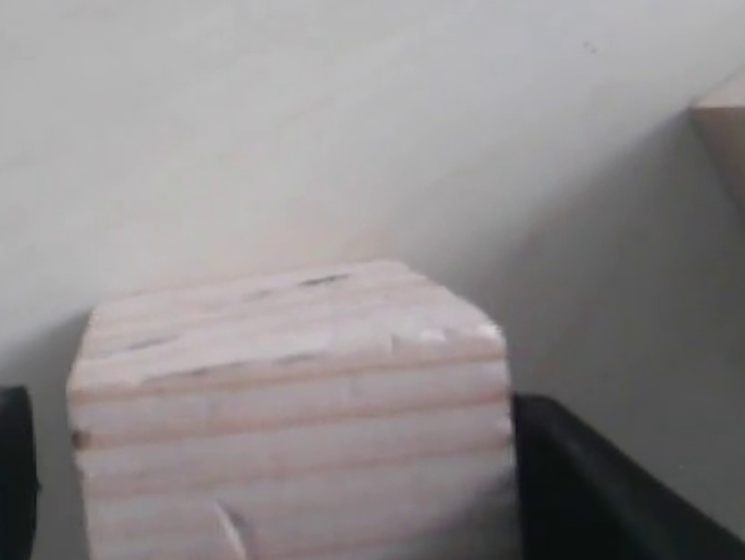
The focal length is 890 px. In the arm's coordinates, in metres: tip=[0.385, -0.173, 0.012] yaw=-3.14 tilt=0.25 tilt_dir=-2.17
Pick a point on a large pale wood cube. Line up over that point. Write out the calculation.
Large pale wood cube: at (295, 436)
Where the gripper would land: (278, 457)
Gap right in the image ≈ 0.000 m
Gap up in the image ≈ 0.010 m
Image right, in the arm's axes = (cos(yaw), sin(yaw)) = (cos(-3.14), sin(-3.14)) = (-1.000, -0.002)
Image up, in the arm's axes = (-sin(yaw), cos(yaw)) = (0.002, -1.000)
Move = gap right × image right + gap up × image up = 0.000 × (-1.000, -0.002) + 0.010 × (0.002, -1.000) = (0.000, -0.010) m
Goal = tip + move = (0.385, -0.173) + (0.000, -0.010) = (0.385, -0.183) m
Distance to move = √(0.000² + (-0.010)²) = 0.010 m
Lined up before the move (within 0.02 m)? 0.010 < 0.02, so yes
